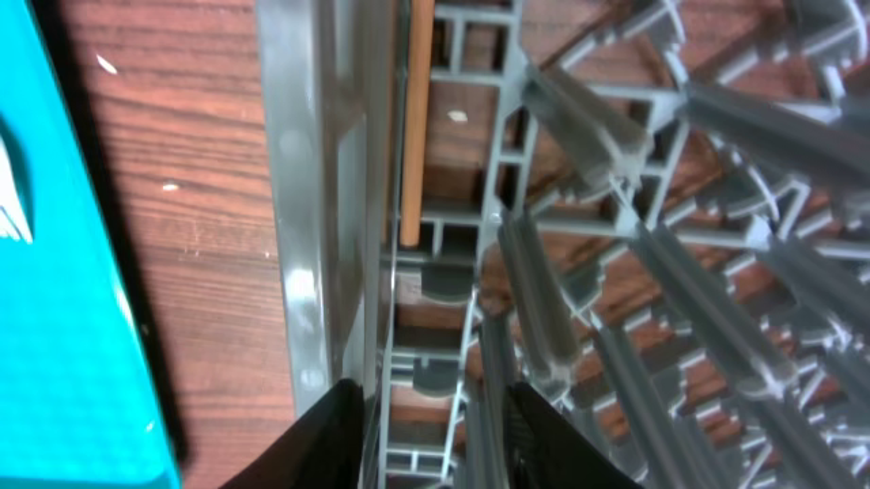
Reaching the teal plastic tray @ (x=83, y=432) means the fingers travel 21 cm to the left, 14 cm down and 12 cm forward.
